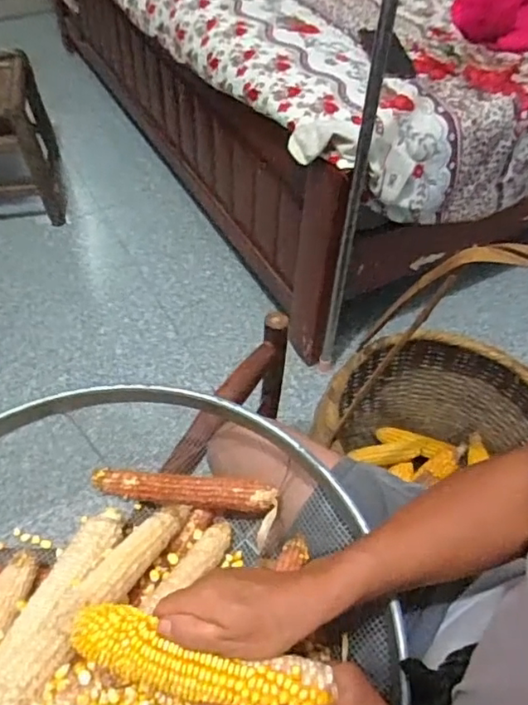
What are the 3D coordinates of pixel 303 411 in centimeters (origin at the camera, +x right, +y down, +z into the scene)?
(8.3, 12.5, 115.3)

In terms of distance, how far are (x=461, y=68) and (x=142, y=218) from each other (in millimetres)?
854

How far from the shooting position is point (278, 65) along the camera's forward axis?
3.380ft

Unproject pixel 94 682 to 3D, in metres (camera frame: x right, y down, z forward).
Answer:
(-0.137, 0.267, 0.434)

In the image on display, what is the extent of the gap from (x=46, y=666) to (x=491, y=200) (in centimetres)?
110.6

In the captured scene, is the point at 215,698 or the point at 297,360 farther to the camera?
the point at 297,360

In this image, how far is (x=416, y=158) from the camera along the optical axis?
0.962 metres

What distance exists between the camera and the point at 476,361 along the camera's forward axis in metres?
0.949

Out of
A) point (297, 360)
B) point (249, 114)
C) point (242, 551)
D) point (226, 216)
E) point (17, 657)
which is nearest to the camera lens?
point (17, 657)

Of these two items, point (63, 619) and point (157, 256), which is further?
point (157, 256)

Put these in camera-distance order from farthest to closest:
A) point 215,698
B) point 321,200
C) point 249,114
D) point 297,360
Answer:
point 297,360 → point 249,114 → point 321,200 → point 215,698

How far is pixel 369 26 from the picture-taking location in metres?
1.155

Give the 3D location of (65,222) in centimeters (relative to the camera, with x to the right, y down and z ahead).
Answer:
(-53.4, -34.3, 155.2)

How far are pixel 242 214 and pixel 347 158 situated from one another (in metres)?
0.455

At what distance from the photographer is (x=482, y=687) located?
31.3 centimetres

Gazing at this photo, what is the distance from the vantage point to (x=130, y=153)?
1811mm

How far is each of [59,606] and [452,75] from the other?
1.075 metres

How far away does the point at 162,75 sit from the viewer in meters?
1.368

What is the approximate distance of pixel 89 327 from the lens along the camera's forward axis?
1.296 meters

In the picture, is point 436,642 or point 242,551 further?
point 242,551

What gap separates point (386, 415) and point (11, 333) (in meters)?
0.842

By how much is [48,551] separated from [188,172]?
45.40 inches

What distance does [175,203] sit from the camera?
1.598 meters
